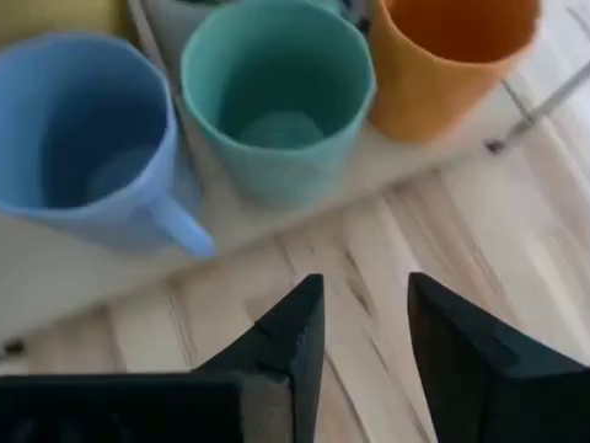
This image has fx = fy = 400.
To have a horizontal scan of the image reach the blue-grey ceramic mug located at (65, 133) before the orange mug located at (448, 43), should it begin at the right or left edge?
Left

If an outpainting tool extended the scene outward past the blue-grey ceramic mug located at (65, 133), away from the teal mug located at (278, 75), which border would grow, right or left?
Left

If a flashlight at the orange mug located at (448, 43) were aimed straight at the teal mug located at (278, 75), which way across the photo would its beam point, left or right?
Left

